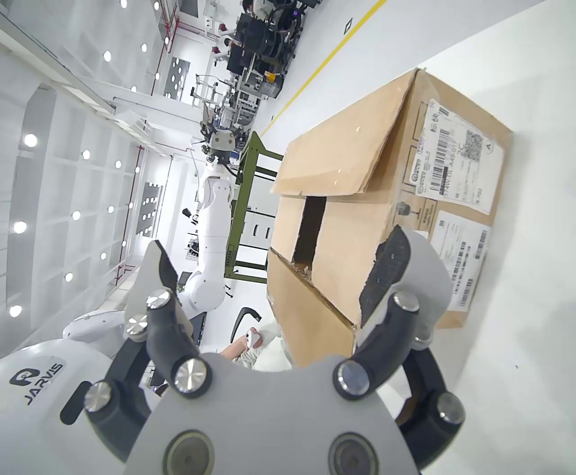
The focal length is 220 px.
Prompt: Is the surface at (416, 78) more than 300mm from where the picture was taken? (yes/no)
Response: No

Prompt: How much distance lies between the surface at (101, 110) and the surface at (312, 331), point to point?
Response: Just about 6424mm.

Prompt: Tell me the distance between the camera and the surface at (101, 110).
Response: Looks like 4494mm.

